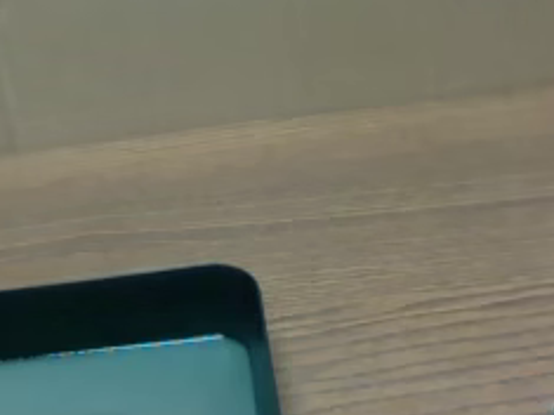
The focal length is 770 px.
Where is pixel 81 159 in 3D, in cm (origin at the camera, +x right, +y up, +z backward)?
(-15.7, 3.9, -59.8)

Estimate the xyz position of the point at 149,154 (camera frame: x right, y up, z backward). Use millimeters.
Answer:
(-102, 42, -596)

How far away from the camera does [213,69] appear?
0.615 meters

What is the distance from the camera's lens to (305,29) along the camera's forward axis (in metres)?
0.608

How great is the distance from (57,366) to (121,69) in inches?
11.70

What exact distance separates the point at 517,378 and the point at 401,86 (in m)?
0.327

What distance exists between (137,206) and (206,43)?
6.20 inches

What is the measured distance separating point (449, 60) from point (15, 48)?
1.151ft

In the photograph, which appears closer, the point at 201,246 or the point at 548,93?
the point at 201,246

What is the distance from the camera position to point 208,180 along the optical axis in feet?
1.811

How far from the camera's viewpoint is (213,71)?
616 mm

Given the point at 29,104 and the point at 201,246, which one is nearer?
the point at 201,246

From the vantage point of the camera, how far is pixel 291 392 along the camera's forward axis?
0.364m

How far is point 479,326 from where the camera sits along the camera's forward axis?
0.397 metres

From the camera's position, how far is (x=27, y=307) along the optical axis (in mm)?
373

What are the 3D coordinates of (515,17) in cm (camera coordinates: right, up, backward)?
(18.5, 15.1, -62.4)

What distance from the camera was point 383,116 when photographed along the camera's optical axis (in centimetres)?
62.0

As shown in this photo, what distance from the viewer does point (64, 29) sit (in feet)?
1.917

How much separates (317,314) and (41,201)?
24.0 cm

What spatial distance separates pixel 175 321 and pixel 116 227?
136 mm
